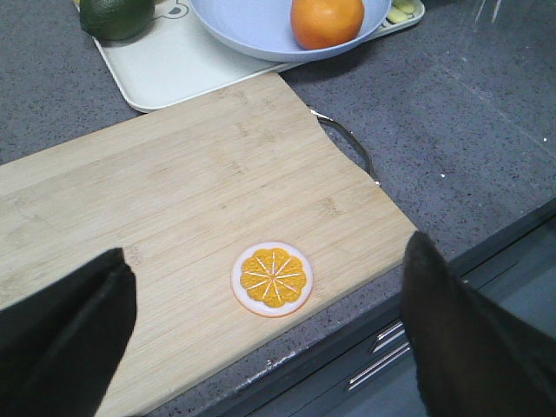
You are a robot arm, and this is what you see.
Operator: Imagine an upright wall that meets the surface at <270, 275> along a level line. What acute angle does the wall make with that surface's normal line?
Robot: 1 degree
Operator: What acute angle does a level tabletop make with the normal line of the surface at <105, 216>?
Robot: 89 degrees
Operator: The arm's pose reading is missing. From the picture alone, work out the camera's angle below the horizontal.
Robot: 56 degrees
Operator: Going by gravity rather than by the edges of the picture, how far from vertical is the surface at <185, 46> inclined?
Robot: 90 degrees
